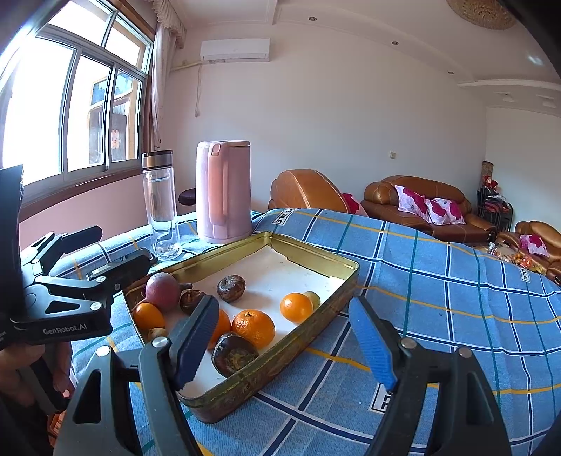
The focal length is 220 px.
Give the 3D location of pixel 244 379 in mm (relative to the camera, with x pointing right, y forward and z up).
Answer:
(-31, 144, -109)

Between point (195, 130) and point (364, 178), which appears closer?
point (195, 130)

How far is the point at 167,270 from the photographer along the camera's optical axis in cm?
27.2

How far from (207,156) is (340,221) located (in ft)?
1.067

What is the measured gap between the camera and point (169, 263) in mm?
380

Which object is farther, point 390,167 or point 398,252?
point 390,167

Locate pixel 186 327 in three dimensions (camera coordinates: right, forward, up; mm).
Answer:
(-44, 85, -39)

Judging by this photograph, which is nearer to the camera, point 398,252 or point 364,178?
point 398,252

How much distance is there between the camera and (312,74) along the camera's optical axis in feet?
6.574

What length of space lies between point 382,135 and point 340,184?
924 millimetres

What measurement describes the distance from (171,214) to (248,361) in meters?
0.328

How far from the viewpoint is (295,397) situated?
0.161m

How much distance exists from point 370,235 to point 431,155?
127.11 inches

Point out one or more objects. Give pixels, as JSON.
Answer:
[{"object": "sunlit window", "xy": [74, 109]}]

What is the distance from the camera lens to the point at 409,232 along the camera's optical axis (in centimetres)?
40.4

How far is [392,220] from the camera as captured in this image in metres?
2.004

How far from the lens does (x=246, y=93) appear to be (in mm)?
2028

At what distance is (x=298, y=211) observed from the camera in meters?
0.528
